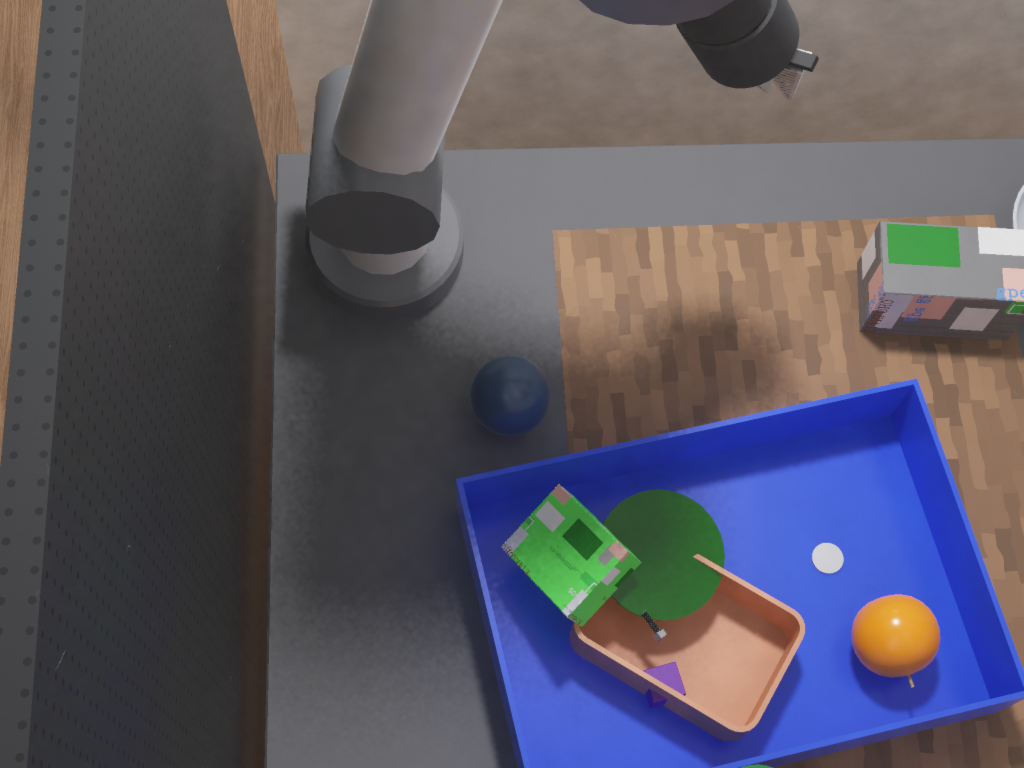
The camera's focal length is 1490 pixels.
* **viewer distance to the coin at (827, 558):** 4.0 feet.
* **measured depth of the bin at (706, 651):** 3.9 feet.
* **distance from camera to the bolt at (654, 626):** 3.7 feet.
* **sensor-to-box at (942, 281) distance:** 4.0 feet.
